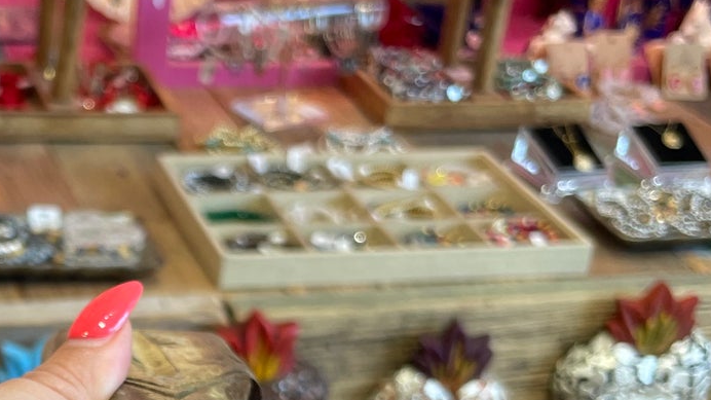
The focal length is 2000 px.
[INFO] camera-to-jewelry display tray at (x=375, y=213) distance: 5.7 ft
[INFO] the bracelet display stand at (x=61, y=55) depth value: 6.1 ft
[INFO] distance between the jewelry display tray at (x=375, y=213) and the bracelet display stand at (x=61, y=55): 1.1 ft
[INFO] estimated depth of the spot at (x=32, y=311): 5.1 ft
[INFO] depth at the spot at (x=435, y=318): 5.3 ft
